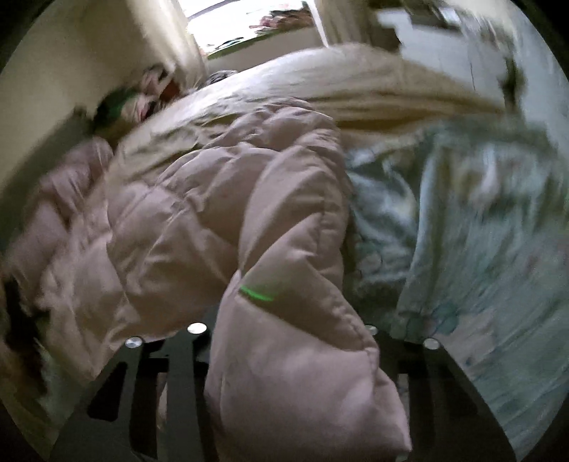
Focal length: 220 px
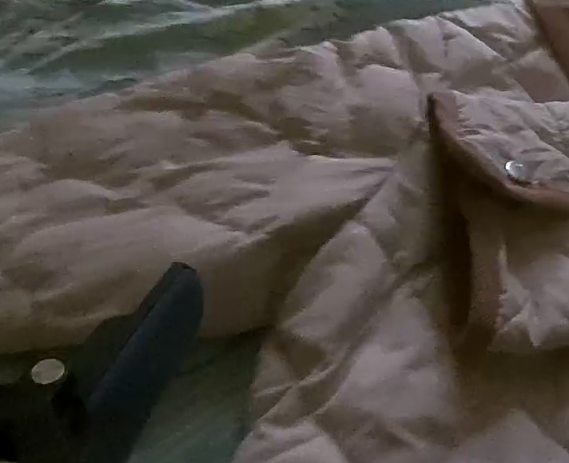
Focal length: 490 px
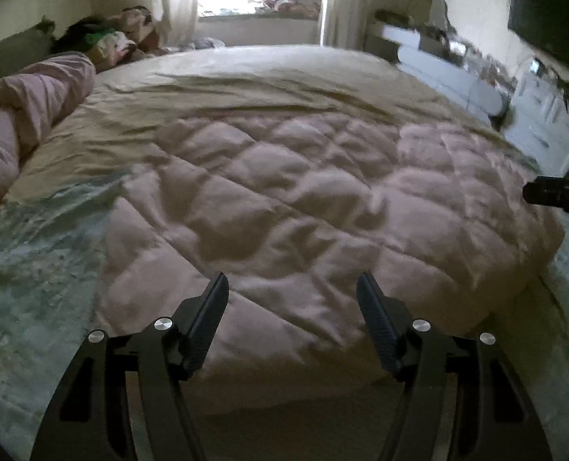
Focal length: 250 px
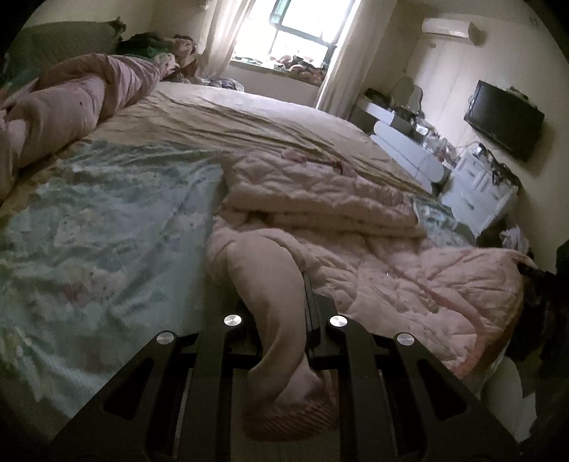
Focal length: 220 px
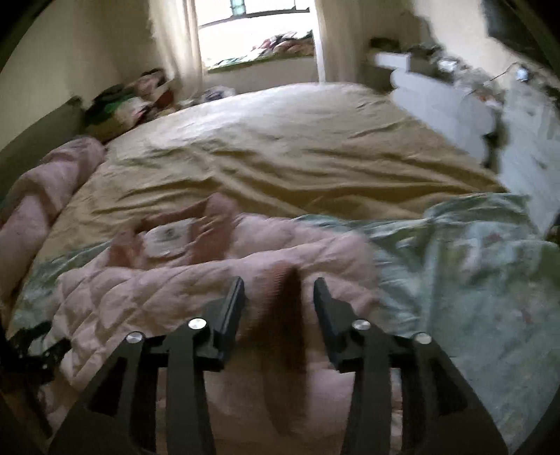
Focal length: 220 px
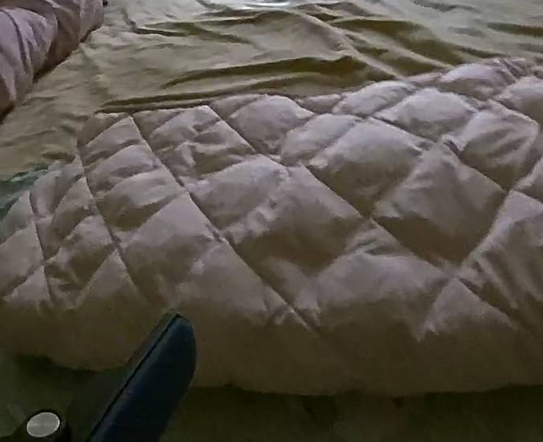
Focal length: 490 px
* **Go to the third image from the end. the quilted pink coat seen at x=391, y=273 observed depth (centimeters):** 35
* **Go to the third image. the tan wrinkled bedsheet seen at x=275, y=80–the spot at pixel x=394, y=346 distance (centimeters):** 71
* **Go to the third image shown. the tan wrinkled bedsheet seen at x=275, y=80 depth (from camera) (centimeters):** 60
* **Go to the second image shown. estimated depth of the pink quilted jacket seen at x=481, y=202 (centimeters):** 22
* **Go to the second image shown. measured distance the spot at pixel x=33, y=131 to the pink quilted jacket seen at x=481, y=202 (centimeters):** 29
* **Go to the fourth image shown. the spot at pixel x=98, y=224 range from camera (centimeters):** 28
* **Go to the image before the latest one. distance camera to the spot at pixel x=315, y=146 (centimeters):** 47
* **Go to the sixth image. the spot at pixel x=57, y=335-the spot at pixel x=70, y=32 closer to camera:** spot at pixel x=57, y=335
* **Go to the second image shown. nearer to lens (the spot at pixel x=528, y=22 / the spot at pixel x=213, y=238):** spot at pixel x=213, y=238
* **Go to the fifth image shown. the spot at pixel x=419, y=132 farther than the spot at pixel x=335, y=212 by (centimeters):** 17
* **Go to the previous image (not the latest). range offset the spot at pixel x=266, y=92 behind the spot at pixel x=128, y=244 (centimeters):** 79
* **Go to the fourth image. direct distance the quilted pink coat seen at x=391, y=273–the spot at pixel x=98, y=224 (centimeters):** 52
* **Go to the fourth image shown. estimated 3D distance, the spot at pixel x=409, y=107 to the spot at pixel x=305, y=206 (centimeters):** 269
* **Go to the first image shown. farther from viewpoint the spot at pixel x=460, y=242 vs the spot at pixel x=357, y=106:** spot at pixel x=357, y=106
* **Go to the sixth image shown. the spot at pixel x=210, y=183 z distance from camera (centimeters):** 39
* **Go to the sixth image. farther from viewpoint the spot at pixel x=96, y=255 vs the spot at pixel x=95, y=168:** spot at pixel x=95, y=168
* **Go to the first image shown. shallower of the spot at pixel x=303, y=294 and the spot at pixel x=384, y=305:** spot at pixel x=303, y=294
